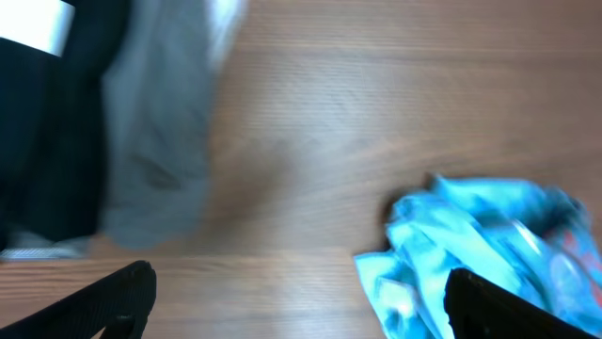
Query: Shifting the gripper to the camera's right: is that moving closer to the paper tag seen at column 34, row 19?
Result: no
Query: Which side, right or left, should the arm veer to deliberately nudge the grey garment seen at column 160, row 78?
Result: left
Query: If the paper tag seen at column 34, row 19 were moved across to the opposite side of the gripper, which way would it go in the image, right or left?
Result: right
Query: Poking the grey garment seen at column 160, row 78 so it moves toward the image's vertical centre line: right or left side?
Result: left
